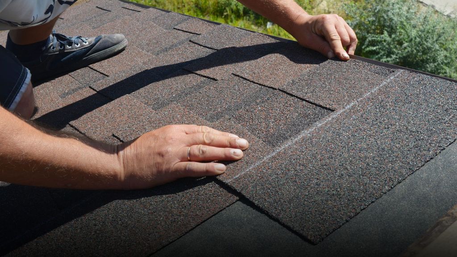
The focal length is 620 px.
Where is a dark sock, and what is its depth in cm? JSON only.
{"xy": [26, 49], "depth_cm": 158.9}
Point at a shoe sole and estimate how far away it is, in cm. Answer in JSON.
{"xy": [84, 61], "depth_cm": 159.7}
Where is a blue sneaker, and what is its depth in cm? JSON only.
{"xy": [73, 54], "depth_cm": 158.3}
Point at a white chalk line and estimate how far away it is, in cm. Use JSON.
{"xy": [316, 126], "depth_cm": 116.7}
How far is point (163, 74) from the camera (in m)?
1.45
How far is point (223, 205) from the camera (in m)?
1.08
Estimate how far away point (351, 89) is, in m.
1.23
